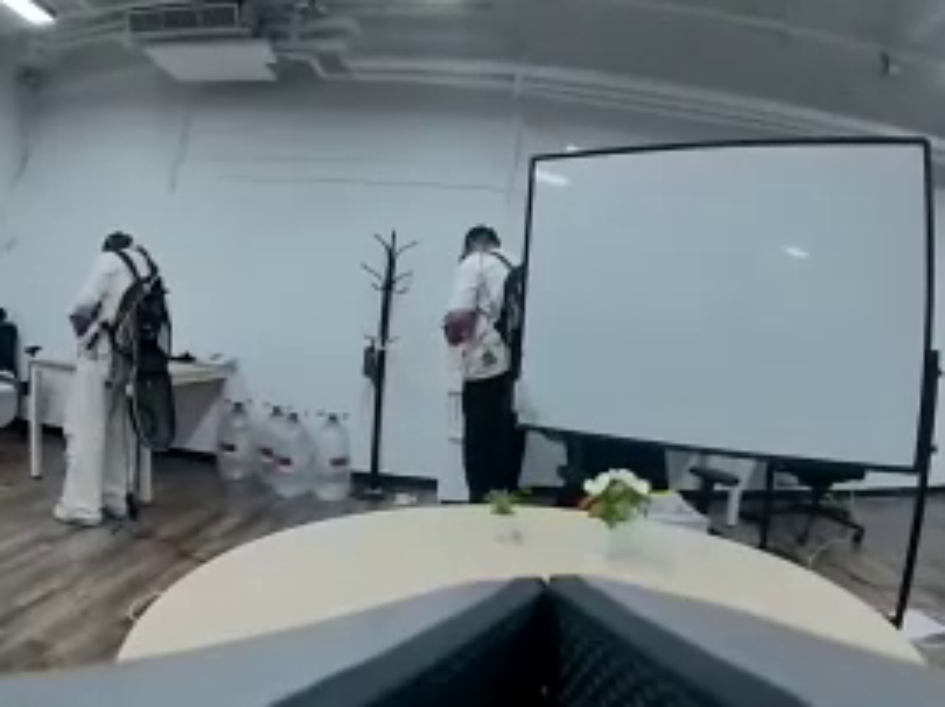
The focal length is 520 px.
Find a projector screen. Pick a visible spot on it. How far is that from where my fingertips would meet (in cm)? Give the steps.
Where the fingertips would meet: at (514, 571), depth: about 10.7 cm
Projector screen: at (726, 299), depth: about 141.9 cm
Forward = object depth - fingertip depth = 141.9 - 10.7 = 131.2 cm
Right of the fingertips: about 50.3 cm
Down from the fingertips: about -12.2 cm
Total distance = sqrt(forward^2 + right^2 + down^2) = sqrt(131.2^2 + 50.3^2 + (-12.2)^2) = 141.0 cm
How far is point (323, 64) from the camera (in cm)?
326.9
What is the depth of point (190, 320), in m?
3.464
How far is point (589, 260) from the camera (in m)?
1.599
